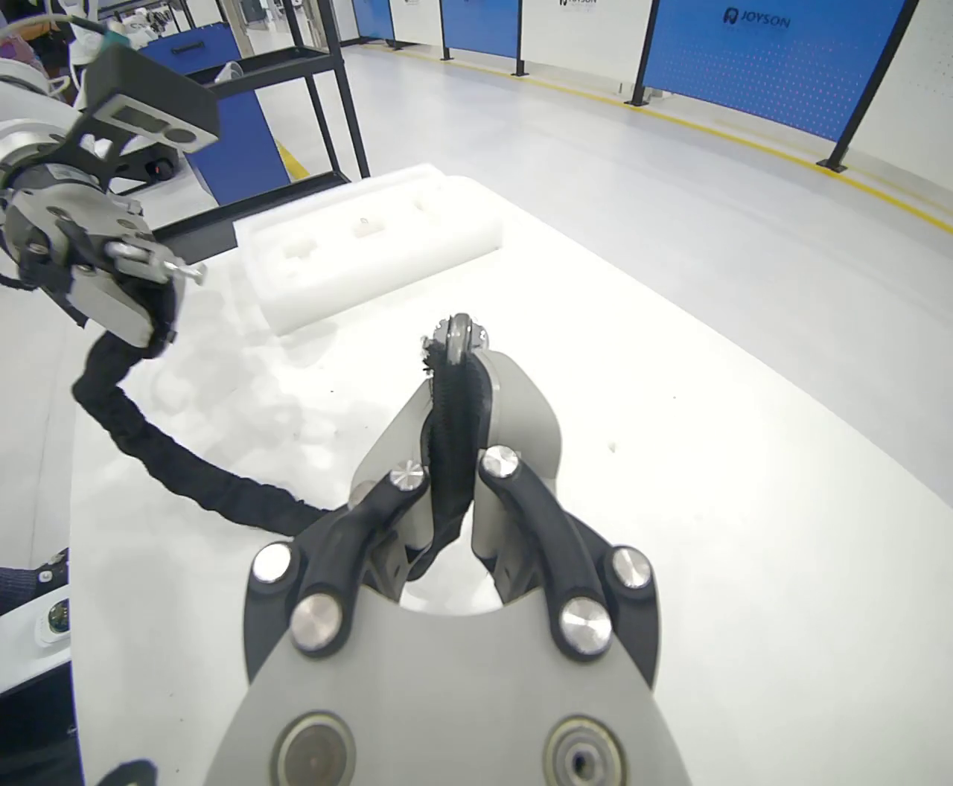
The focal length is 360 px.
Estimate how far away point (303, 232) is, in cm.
45.8
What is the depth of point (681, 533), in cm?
24.5
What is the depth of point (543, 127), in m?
2.303
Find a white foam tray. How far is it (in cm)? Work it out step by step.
Location: (371, 237)
Edges: (253, 287), (482, 196)
Apparent size = √((482 − 253)² + (287 − 196)²) = 246 px
Actual size ≈ 30.3 cm
Distance = focal length × actual size ÷ apparent size = 360 × 30.3 ÷ 246 = 44.3 cm
